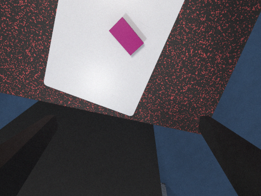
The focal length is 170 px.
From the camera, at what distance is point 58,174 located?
2.001 ft

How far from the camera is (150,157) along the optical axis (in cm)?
79.1

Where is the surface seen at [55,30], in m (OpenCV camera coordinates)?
(-0.137, -0.124, 0.324)

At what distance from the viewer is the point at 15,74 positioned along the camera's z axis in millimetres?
363

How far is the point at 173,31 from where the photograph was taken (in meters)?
0.314

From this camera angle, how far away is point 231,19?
0.990ft

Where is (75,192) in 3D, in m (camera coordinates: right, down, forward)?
(-0.179, 0.311, 0.563)

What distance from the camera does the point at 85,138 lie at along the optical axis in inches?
32.25

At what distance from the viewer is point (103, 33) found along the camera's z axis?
12.67 inches

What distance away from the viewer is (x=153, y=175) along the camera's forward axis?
0.696m

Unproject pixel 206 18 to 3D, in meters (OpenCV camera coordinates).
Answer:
(0.133, -0.138, 0.304)

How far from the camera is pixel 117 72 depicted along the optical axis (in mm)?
349
